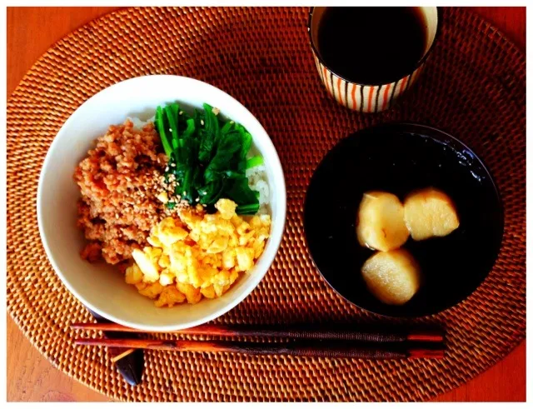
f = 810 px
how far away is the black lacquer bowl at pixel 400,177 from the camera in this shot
The camera is 47 centimetres from the black lacquer bowl at pixel 400,177.
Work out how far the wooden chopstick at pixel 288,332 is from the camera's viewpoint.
49 centimetres from the camera.
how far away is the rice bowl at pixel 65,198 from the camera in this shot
Close to 49 centimetres.
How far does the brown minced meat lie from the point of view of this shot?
Somewhere near 47 centimetres.
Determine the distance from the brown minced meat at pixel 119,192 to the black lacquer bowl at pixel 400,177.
About 16 centimetres apart.
